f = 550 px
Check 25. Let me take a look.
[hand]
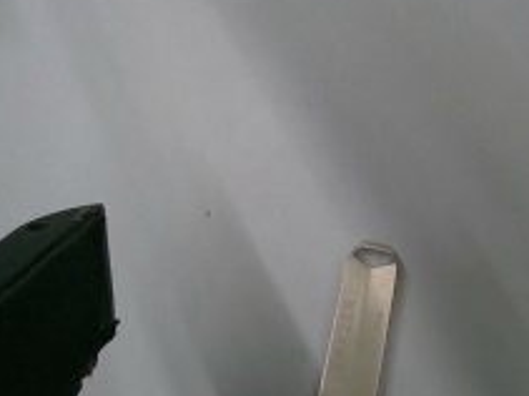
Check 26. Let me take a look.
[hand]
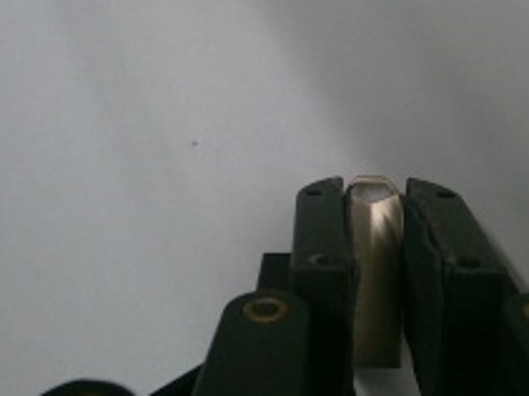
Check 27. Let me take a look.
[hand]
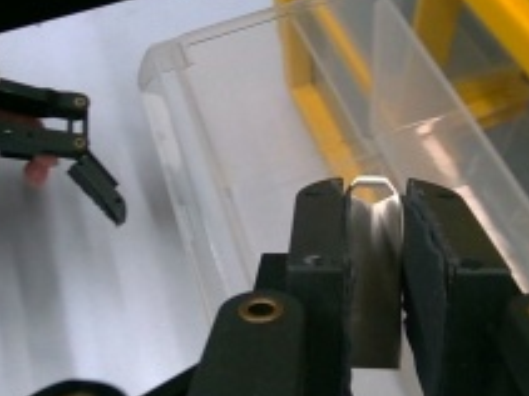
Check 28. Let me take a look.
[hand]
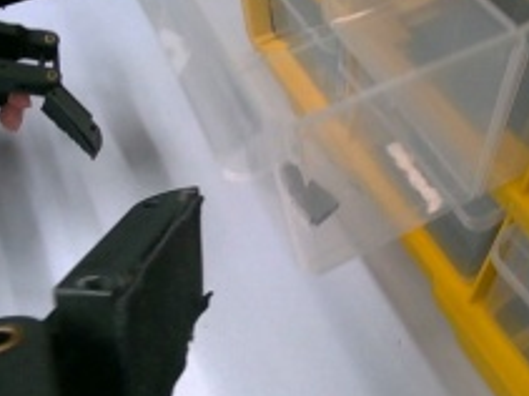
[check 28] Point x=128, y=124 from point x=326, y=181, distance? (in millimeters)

About 286 mm

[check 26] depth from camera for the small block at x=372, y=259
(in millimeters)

About 89 mm

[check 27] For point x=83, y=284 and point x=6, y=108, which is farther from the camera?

Point x=83, y=284

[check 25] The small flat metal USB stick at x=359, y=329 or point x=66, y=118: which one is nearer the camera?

The small flat metal USB stick at x=359, y=329

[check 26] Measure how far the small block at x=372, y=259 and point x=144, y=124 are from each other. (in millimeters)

About 66 mm

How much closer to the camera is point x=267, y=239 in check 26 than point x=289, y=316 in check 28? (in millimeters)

186 mm

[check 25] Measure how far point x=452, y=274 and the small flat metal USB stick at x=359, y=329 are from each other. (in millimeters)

About 26 mm

